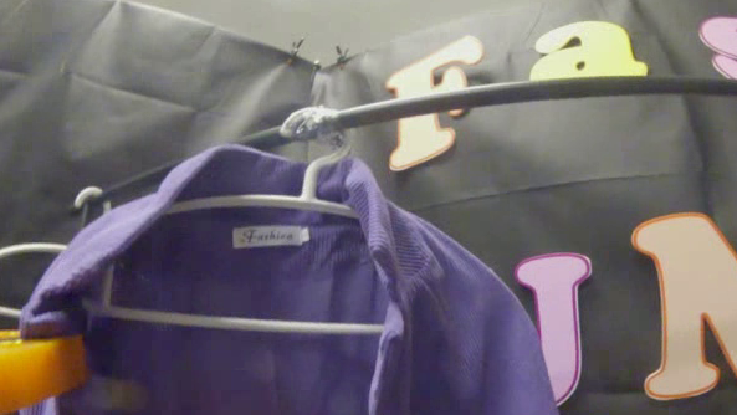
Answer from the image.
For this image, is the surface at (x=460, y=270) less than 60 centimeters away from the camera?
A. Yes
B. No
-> A
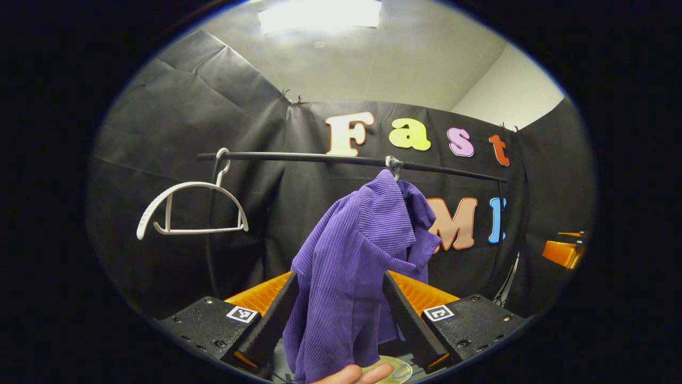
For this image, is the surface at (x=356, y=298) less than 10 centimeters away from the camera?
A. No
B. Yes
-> A
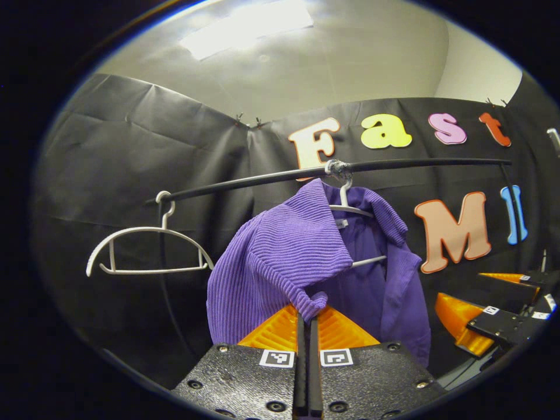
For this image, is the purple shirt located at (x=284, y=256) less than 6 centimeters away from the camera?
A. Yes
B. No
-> B
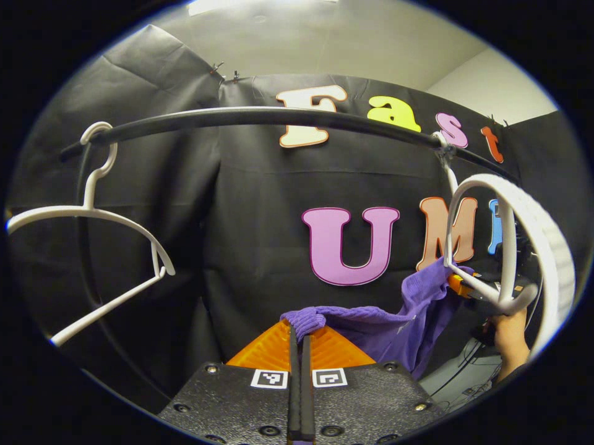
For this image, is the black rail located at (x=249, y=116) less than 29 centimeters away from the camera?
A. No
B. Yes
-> B
